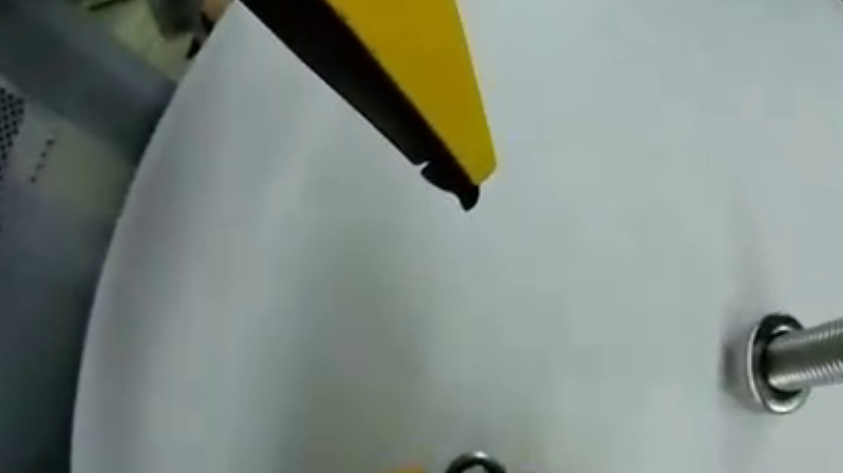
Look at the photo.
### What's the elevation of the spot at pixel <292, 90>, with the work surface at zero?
Measured up from the work surface, the spot at pixel <292, 90> is at 0.000 meters.

